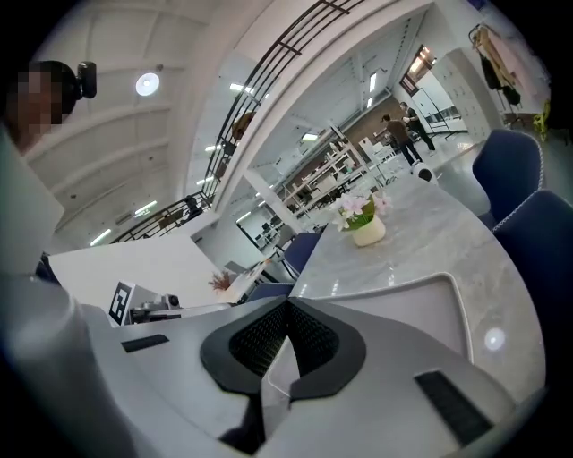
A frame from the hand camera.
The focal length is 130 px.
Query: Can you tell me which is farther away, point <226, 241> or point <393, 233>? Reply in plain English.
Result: My answer is point <226, 241>.
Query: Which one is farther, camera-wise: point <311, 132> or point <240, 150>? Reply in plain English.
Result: That's point <311, 132>.
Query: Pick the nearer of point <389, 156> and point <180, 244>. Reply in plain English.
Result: Point <180, 244>.
